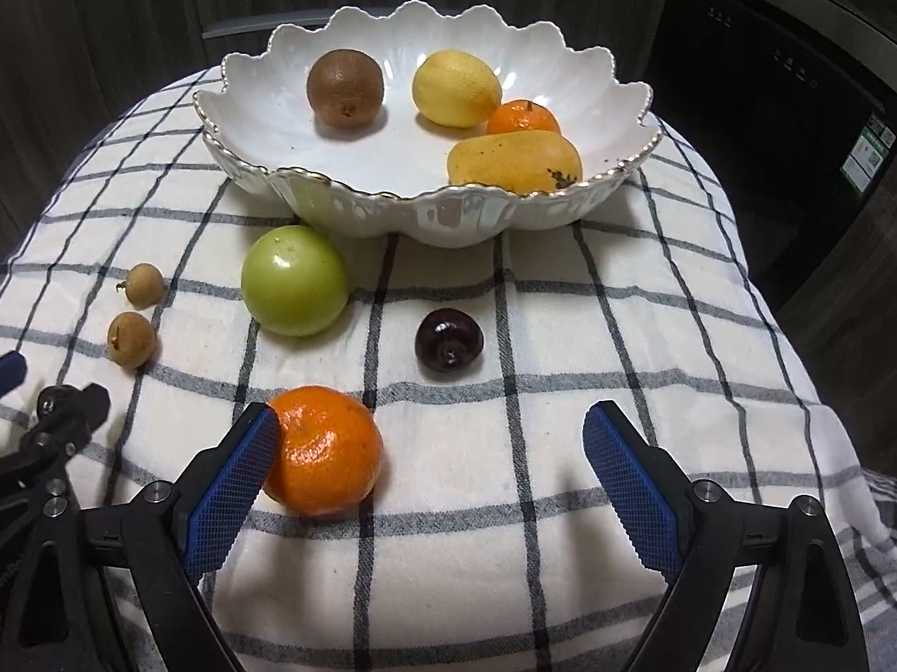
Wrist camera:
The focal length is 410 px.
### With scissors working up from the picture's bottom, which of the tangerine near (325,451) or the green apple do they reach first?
The tangerine

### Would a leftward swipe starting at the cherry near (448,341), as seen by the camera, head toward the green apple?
Yes

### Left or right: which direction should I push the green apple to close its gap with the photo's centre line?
Right

